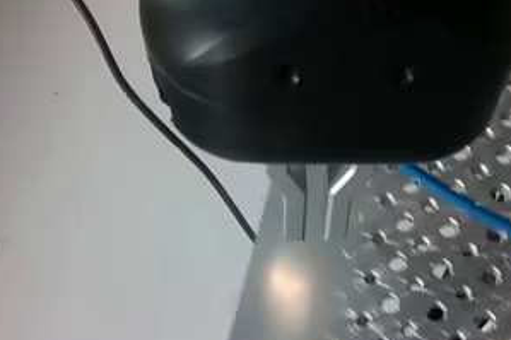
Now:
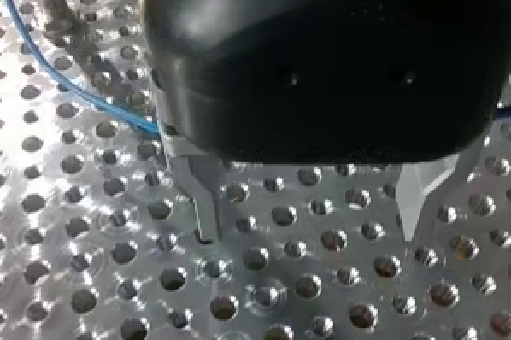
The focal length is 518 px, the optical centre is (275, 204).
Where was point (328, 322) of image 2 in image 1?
out of view
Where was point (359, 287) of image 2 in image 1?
out of view
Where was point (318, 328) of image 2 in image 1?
out of view
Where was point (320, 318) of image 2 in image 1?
out of view
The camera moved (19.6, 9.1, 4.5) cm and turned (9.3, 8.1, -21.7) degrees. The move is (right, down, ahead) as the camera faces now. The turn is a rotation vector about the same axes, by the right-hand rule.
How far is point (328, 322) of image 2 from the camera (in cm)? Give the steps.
In image 1: out of view, so can't triangulate
Depth by eye ≈ 16.6 cm
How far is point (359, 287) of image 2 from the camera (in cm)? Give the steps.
In image 1: out of view, so can't triangulate
Depth by eye ≈ 17.2 cm
